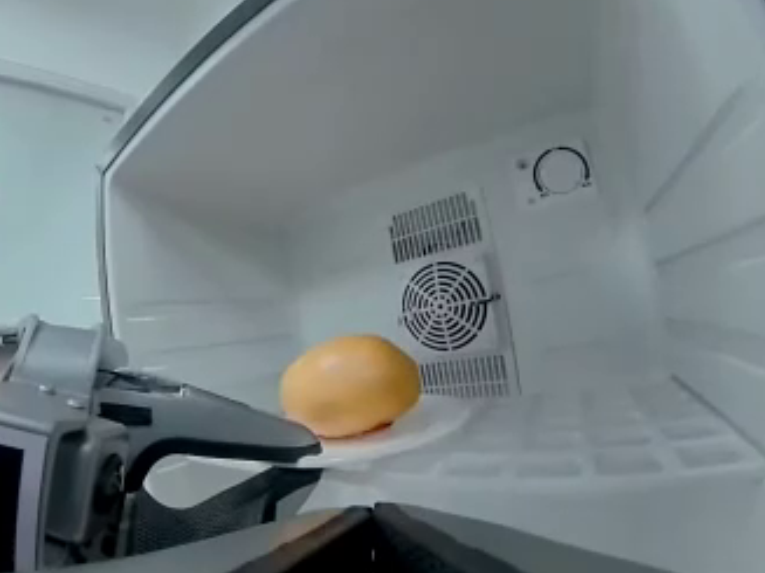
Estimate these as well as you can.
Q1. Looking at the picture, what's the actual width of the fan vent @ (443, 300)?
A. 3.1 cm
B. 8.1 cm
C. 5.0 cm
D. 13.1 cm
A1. B. 8.1 cm

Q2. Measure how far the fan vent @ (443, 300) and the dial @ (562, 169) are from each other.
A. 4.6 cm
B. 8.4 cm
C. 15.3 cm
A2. C. 15.3 cm

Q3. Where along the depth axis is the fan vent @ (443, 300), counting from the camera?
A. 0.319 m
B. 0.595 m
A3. A. 0.319 m

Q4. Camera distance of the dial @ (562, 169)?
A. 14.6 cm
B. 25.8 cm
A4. B. 25.8 cm

